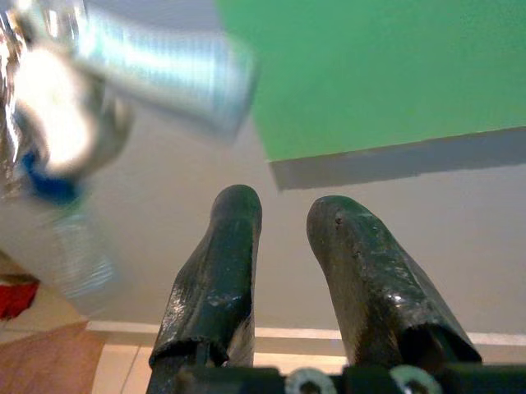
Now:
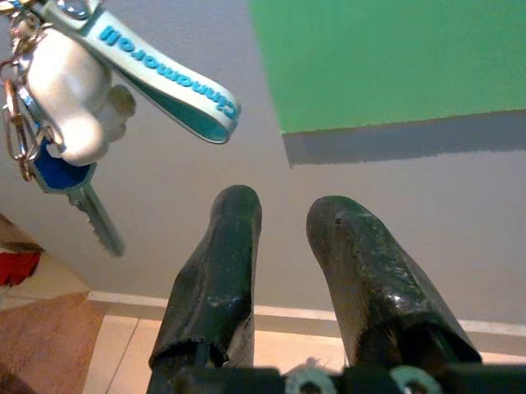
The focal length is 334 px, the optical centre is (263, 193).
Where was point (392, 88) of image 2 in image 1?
[369, 117]
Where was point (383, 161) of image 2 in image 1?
[367, 183]
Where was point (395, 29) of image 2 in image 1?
[367, 64]
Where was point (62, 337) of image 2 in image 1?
[61, 370]
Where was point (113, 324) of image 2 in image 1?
[113, 354]
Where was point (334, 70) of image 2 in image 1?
[314, 102]
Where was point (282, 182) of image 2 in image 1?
[272, 207]
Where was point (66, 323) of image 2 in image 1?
[65, 355]
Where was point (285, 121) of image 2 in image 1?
[271, 150]
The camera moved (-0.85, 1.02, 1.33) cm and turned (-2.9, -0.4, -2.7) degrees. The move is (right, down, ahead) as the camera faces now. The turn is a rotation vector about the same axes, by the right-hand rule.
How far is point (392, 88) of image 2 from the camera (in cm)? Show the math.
Same point in image 1: (369, 117)
Lens distortion: small
Without the rotation = (369, 117) rotated by (2.9, 0.4, 2.7) degrees = (377, 104)
Disparity in y = 104 − 88 = 16 px
Pixels from centre = 104 − 193 = -89 px
Depth = (focal length × move down − pixels from centre × move ahead) ÷ disparity = (334 × 1.02 − (-89) × 1.33) ÷ 16 = (340.68 − (-118.37)) ÷ 16 = 459.05 ÷ 16 = 28.7 cm
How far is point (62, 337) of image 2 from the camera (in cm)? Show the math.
Same point in image 1: (61, 370)
Lens distortion: small
Without the rotation = (61, 370) rotated by (2.9, 0.4, 2.7) degrees = (62, 339)
Disparity in y = 339 − 337 = 2 px, too small to triangulate
Depth ≈ 89.1 cm
